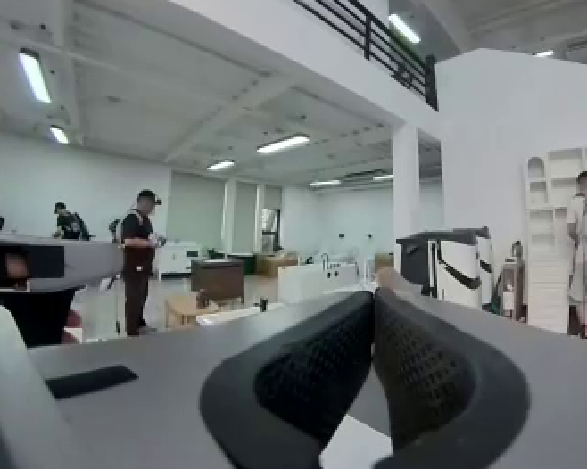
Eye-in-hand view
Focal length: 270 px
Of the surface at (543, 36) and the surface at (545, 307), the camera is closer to the surface at (545, 307).
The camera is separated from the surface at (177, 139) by 5.01 meters.
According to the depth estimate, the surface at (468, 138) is 2.93 meters from the camera.
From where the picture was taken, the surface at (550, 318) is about 1.91 meters away.
